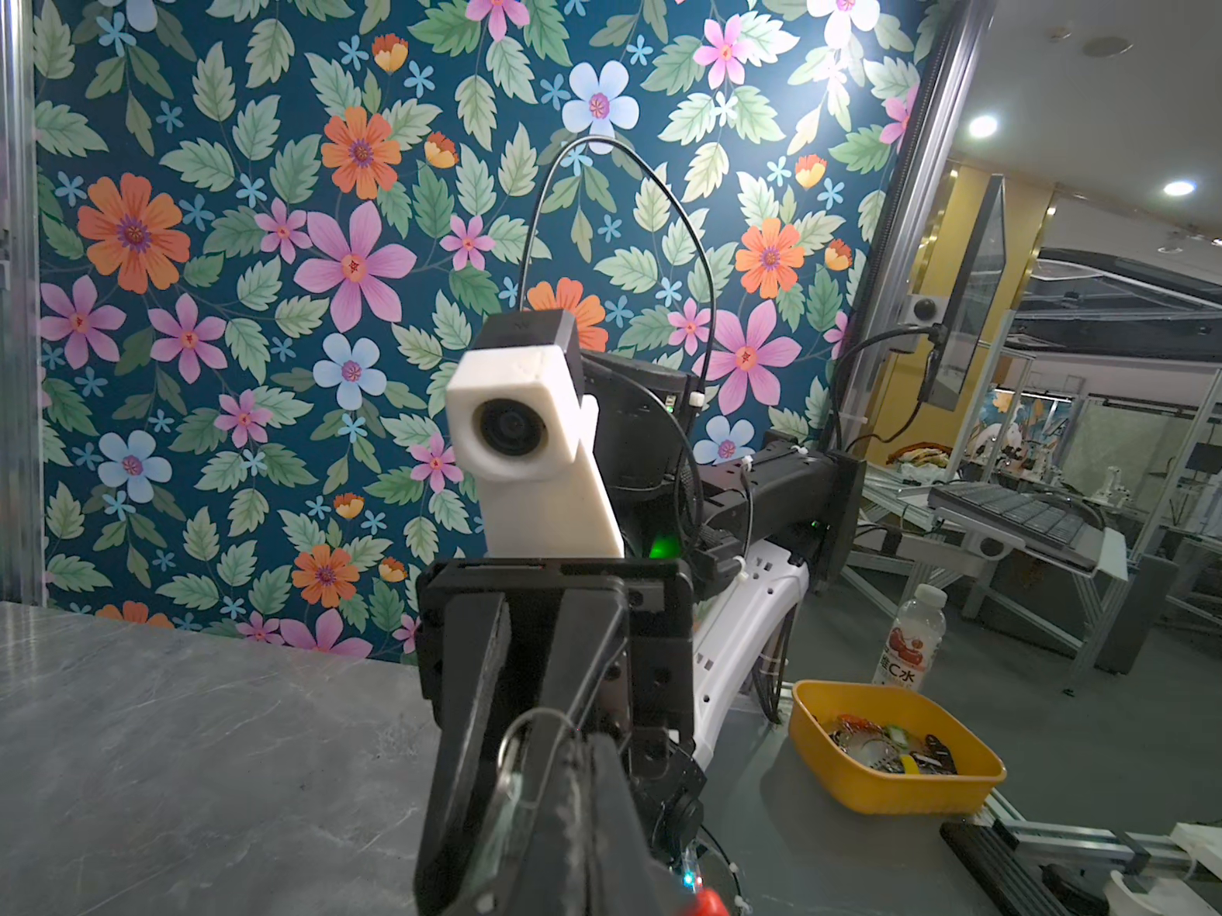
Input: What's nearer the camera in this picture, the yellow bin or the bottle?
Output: the yellow bin
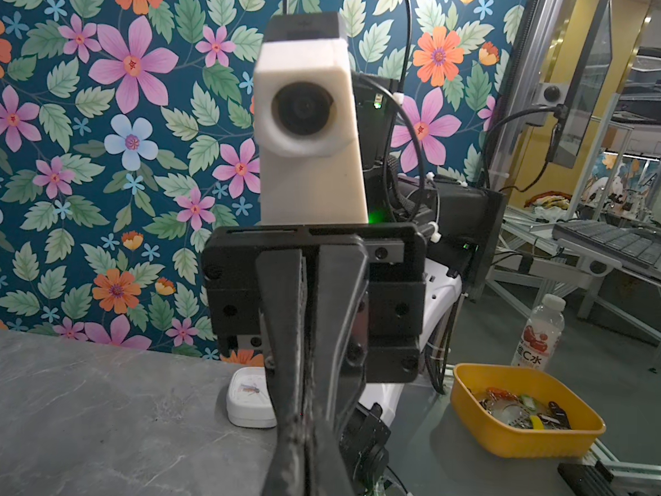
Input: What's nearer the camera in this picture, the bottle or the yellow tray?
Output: the yellow tray
